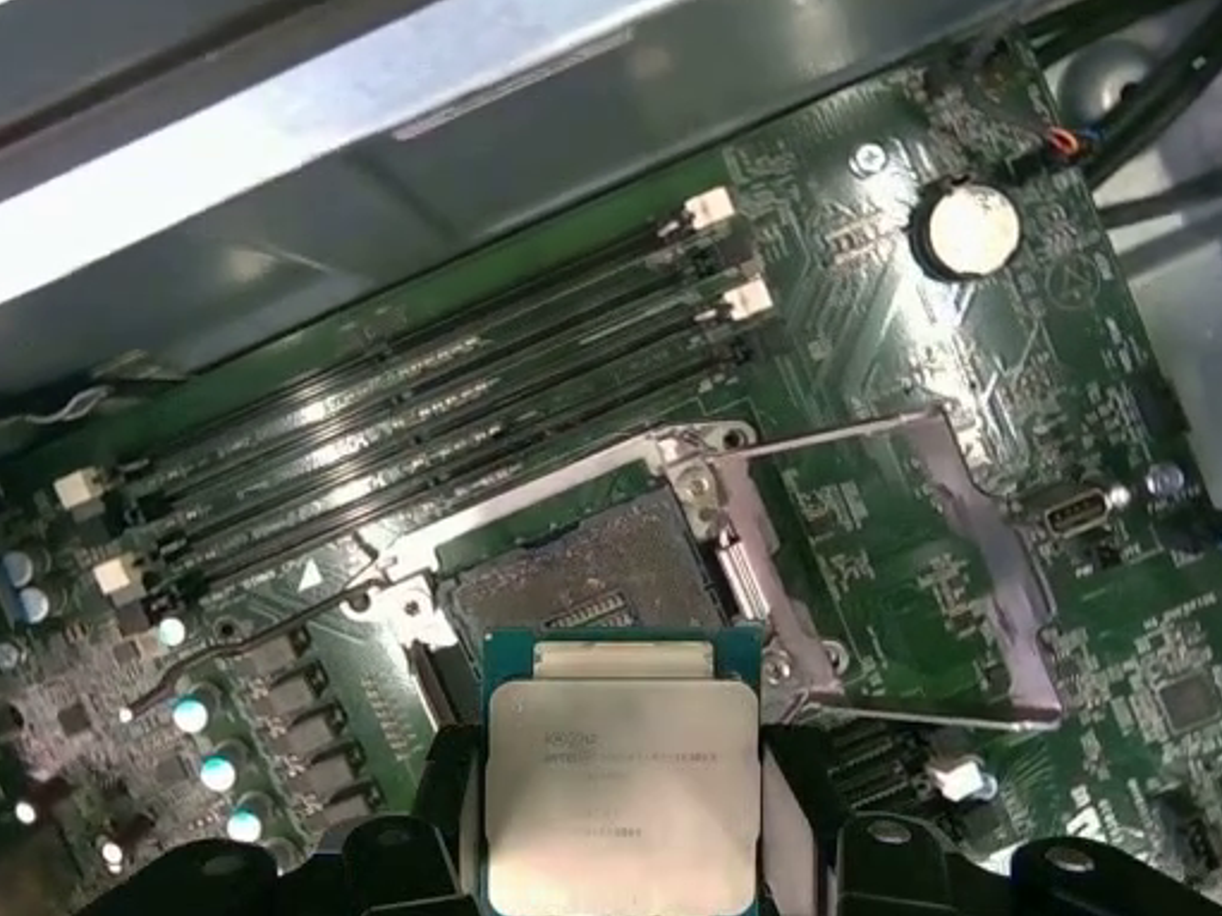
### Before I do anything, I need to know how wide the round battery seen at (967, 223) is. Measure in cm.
Approximately 2.3 cm.

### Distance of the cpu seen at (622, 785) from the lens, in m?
Approximately 0.149 m.

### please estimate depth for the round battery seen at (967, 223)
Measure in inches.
Approximately 8.2 in.

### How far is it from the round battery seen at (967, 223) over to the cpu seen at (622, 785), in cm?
Approximately 14.1 cm.

